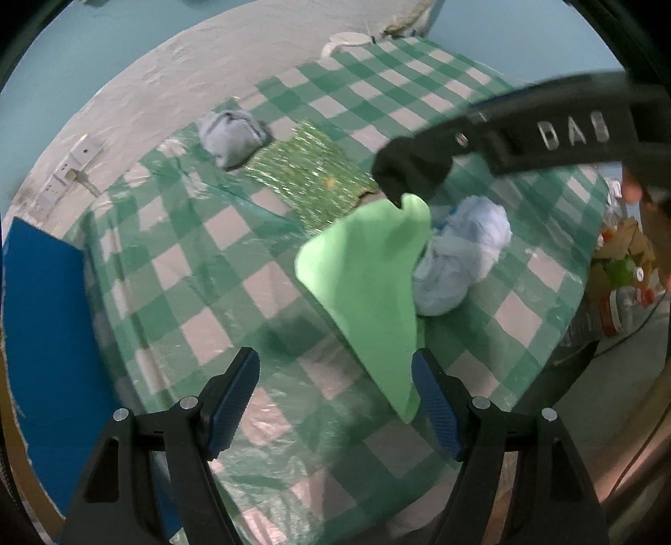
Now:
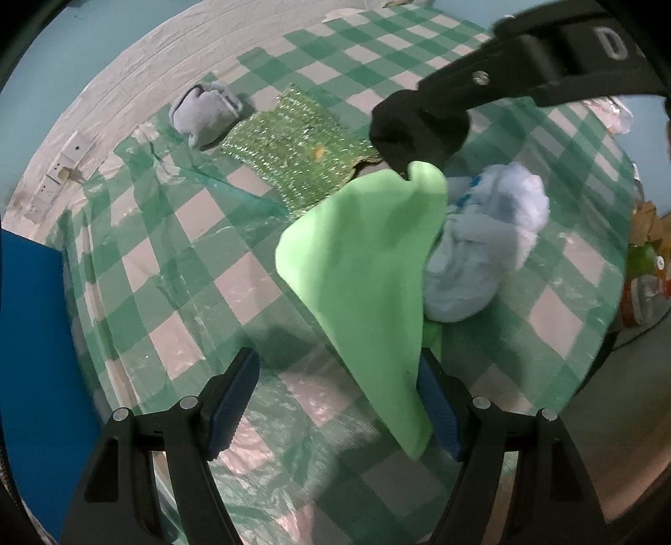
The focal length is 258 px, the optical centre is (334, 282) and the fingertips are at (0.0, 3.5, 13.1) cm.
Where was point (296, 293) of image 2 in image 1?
[313, 294]
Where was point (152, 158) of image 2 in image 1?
[179, 173]
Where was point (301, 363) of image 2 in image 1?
[314, 349]
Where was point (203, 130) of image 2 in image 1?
[232, 154]
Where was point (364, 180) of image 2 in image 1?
[367, 208]
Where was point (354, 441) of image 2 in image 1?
[359, 411]
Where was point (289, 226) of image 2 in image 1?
[307, 242]
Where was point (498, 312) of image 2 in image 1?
[469, 309]
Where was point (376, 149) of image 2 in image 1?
[376, 182]
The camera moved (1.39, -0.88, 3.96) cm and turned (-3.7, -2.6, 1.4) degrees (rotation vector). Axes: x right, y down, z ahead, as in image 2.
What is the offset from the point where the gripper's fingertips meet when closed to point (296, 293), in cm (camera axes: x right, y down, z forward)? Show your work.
Same point in image 1: (313, 294)
Lens distortion: small
Without the rotation = (313, 294) rotated by (3.7, 2.6, -1.4) degrees = (325, 278)
Parallax in x = 325 - 296 = 29 px
Pixels from centre = 325 - 334 = -9 px
Depth = (focal length * move right - pixels from centre * move ahead) / parallax = (258 * 1.39 - (-9) * 3.96) / 29 = (358.62 - (-35.64)) / 29 = 394.26 / 29 = 13.6 cm
Right of the camera = (x - centre x) * depth / focal length = (296 - 334) * 13.6 / 258 = -2.0 cm
Down from the camera = (y - centre y) * depth / focal length = (293 - 282) * 13.6 / 258 = 0.6 cm
From the fingertips = (right, down, depth) - fingertips = (-2.0, 0.6, 13.6) - (0.0, 3.5, 13.1) = (-2.0, -2.9, 0.5) cm
Between the fingers? no
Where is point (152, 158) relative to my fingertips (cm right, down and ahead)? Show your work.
Same point in image 1: (179, 173)
Lens distortion: too large to triangulate
Depth ~ 16.9 cm
Right of the camera ~ -16.4 cm
Down from the camera ~ -11.2 cm
From the fingertips = (right, down, depth) - fingertips = (-16.4, -11.2, 16.9) - (0.0, 3.5, 13.1) = (-16.4, -14.7, 3.8) cm
Between the fingers? no
